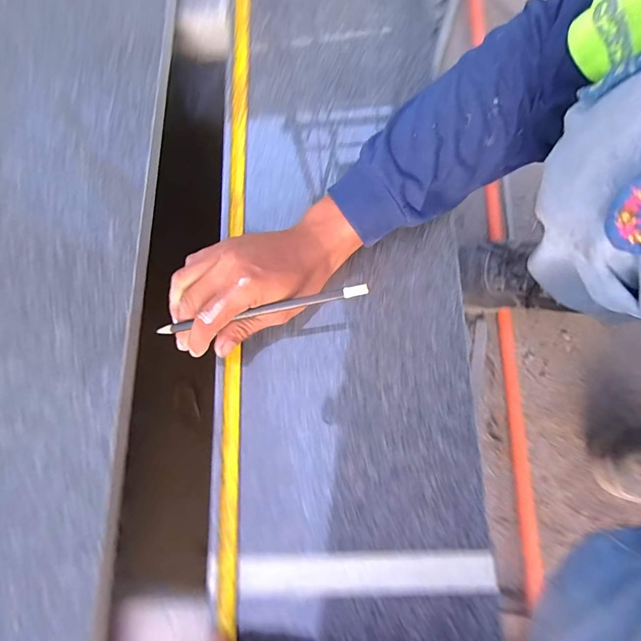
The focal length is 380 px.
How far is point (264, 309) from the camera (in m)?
0.292
